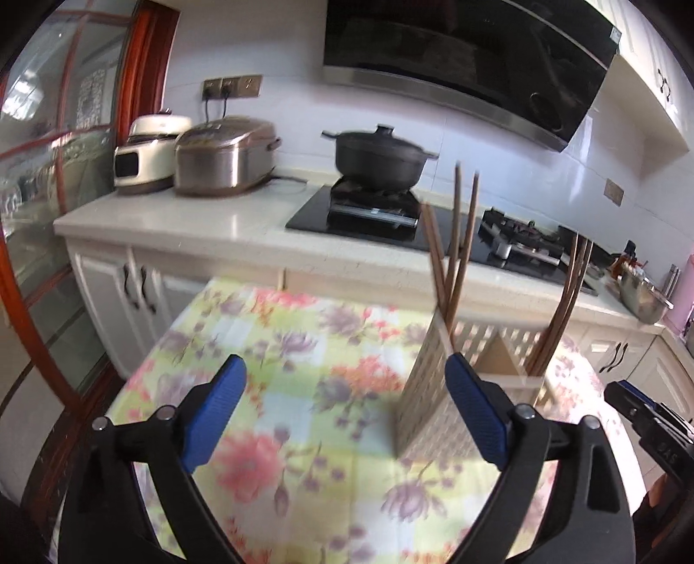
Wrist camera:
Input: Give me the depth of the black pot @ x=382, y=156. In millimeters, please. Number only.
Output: 528
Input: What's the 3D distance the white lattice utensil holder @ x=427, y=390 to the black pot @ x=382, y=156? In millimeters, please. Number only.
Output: 489
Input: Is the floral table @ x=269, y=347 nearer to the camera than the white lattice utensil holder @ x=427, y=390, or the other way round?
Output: white lattice utensil holder
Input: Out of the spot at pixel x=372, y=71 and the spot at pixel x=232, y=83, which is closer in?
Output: spot at pixel x=372, y=71
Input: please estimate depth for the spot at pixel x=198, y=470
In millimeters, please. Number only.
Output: 186
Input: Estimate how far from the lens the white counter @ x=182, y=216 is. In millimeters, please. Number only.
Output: 485
